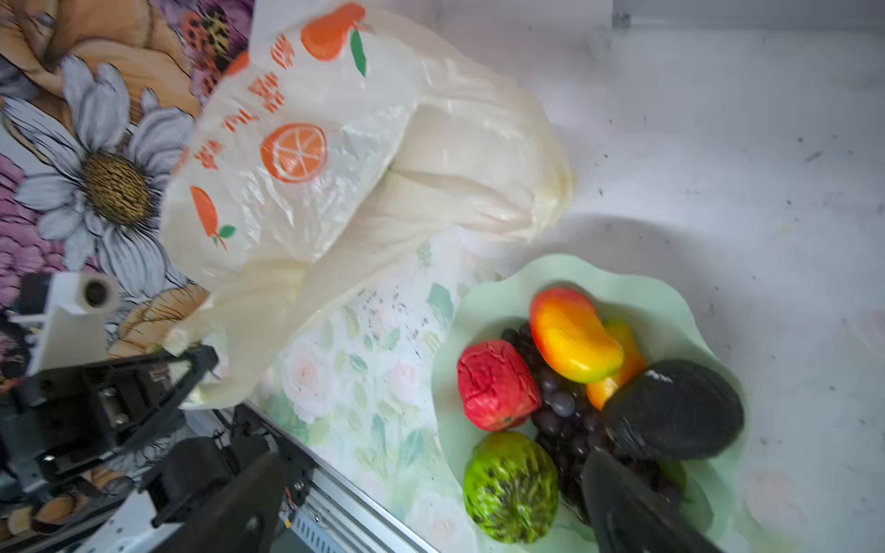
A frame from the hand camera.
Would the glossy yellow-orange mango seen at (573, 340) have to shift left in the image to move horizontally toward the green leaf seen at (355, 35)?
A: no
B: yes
B
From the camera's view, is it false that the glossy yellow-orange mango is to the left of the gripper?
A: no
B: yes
B
